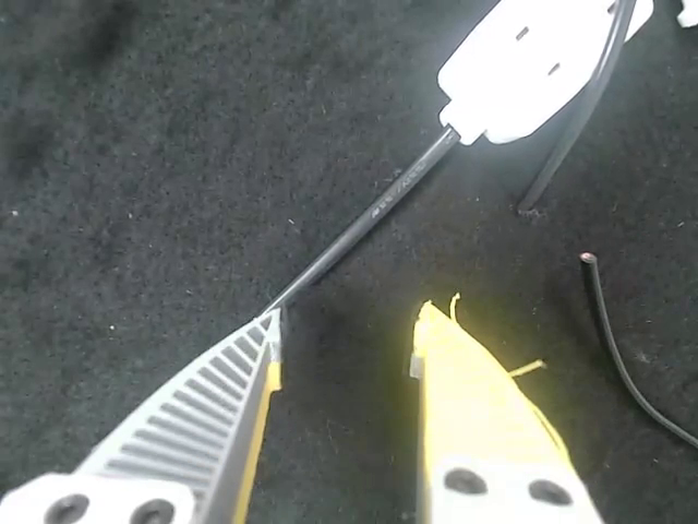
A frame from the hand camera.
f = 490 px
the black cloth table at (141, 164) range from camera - 5.2 in
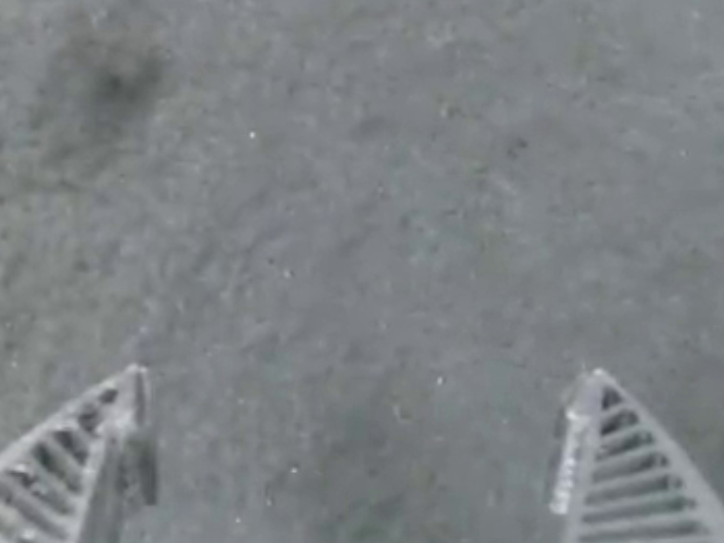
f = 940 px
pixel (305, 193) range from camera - 7.3 in
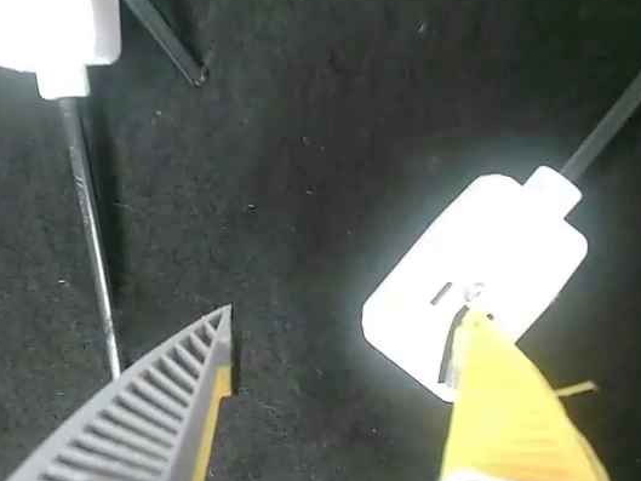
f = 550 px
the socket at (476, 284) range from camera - 5.0 in
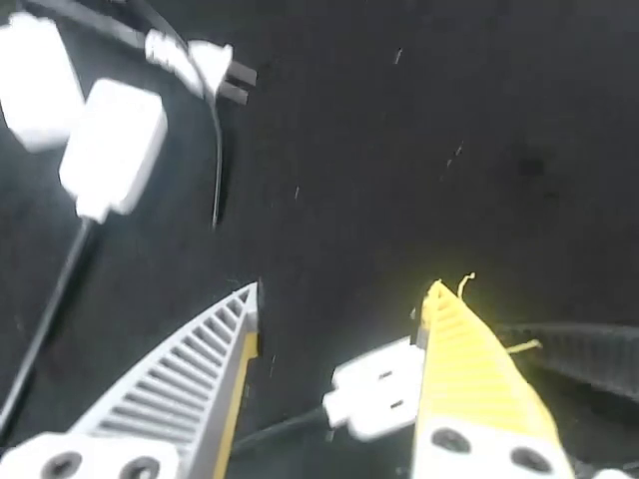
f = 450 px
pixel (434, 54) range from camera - 10.0 in
